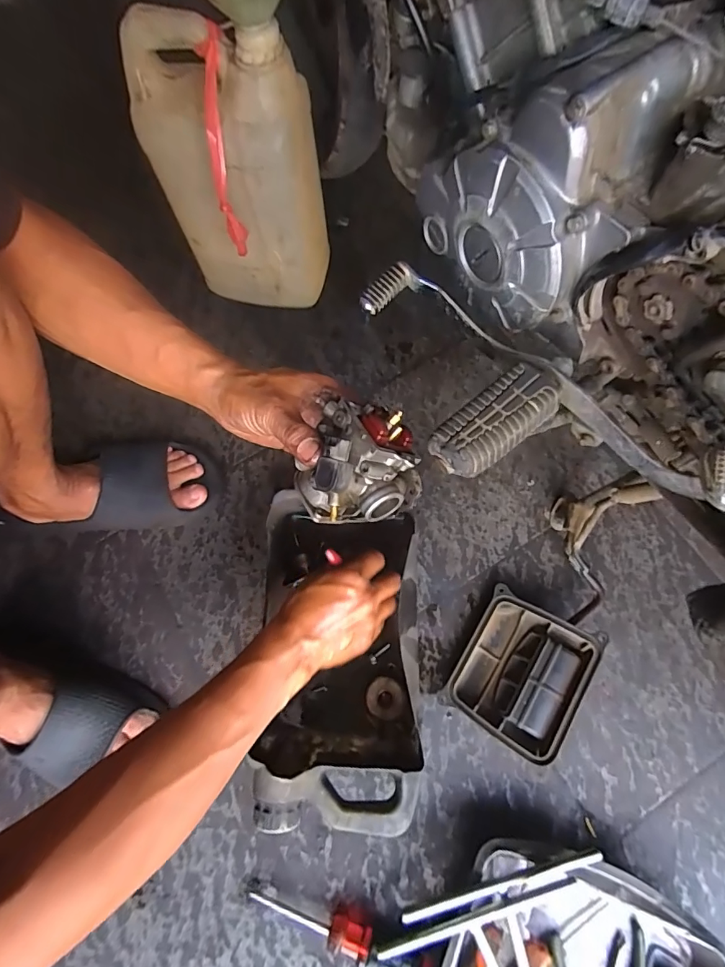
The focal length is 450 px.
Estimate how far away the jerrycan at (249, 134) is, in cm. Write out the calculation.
Opposite edges: (199, 15), (237, 302)
True size: about 35.8 cm
Apparent size = sqrt((237 - 199)^2 + (302 - 15)^2) = 290 px
Depth = focal length * true size / apparent size = 450 * 35.8 / 290 = 55.6 cm
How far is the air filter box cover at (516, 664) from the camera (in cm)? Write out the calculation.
Opposite edges: (553, 614), (491, 735)
True size: about 15.2 cm
Apparent size = sqrt((553 - 491)^2 + (735 - 614)^2) = 136 px
Depth = focal length * true size / apparent size = 450 * 15.2 / 136 = 50.3 cm
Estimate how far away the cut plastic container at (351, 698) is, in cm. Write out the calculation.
Opposite edges: (292, 489), (284, 833)
True size: about 37.9 cm
Apparent size = sqrt((292 - 284)^2 + (833 - 489)^2) = 344 px
Depth = focal length * true size / apparent size = 450 * 37.9 / 344 = 49.6 cm
